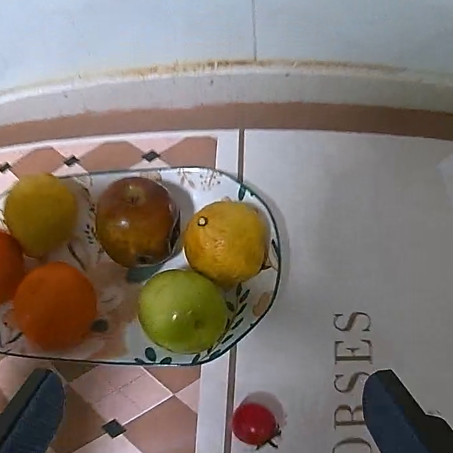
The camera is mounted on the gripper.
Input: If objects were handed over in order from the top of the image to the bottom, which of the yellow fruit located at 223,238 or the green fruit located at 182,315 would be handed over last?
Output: the green fruit
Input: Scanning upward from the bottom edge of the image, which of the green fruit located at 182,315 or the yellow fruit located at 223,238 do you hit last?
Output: the yellow fruit
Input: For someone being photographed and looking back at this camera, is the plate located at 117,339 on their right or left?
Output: right
